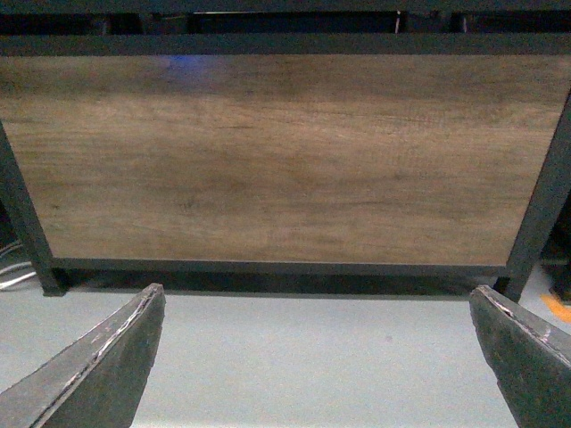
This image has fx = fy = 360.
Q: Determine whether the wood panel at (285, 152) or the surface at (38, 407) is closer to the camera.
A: The surface at (38, 407) is nearer.
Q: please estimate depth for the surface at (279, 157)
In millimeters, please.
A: Approximately 620mm.
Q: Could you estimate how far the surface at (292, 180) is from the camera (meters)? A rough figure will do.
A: Somewhere near 0.64m.
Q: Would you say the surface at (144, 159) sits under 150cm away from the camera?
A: yes
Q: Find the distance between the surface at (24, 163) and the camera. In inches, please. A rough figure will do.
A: That's 25in.
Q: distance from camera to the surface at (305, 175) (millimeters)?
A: About 636mm.
